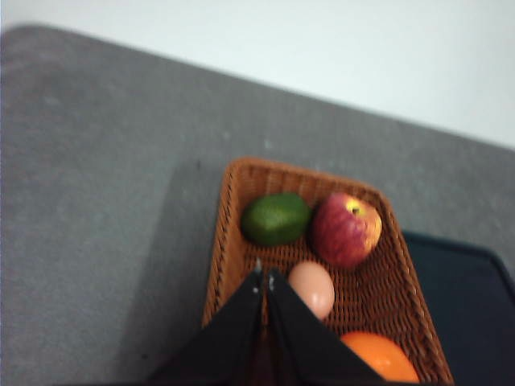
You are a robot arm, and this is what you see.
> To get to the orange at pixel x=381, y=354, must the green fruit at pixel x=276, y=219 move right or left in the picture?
right
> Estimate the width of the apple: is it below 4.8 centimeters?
No
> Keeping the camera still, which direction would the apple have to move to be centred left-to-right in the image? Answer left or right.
left
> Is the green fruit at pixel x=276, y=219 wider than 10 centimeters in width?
No
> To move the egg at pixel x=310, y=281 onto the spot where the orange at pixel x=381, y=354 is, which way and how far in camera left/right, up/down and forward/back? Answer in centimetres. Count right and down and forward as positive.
(+4.7, +4.1, -5.7)
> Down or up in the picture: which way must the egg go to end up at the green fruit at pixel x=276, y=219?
up
